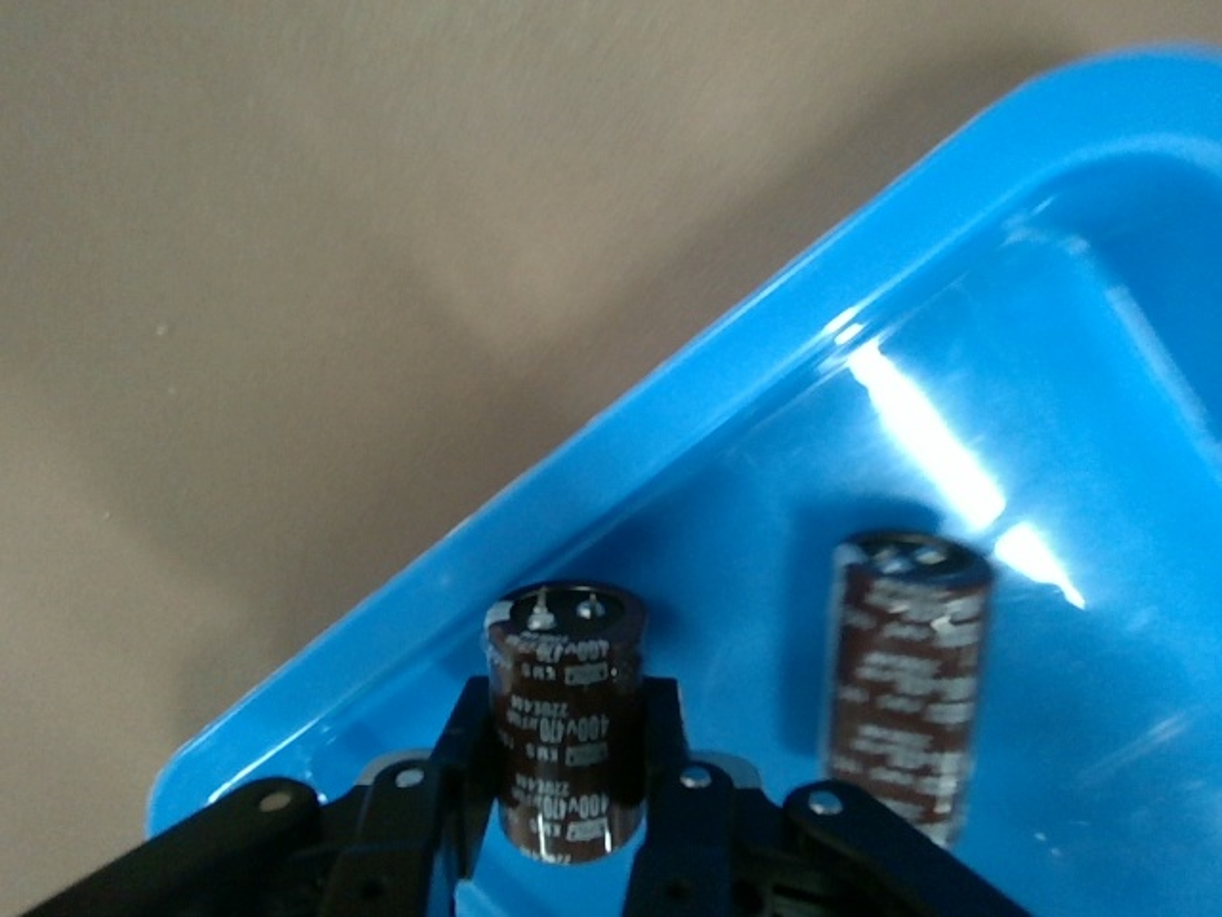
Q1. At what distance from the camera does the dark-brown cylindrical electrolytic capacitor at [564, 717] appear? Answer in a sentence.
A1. The dark-brown cylindrical electrolytic capacitor at [564, 717] has a depth from the camera of 0.13 metres.

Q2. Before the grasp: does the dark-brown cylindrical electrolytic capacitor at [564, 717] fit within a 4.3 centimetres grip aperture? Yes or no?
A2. Yes.

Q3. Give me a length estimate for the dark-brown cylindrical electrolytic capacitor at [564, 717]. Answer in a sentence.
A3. From one end to the other, the dark-brown cylindrical electrolytic capacitor at [564, 717] is roughly 0.05 metres.

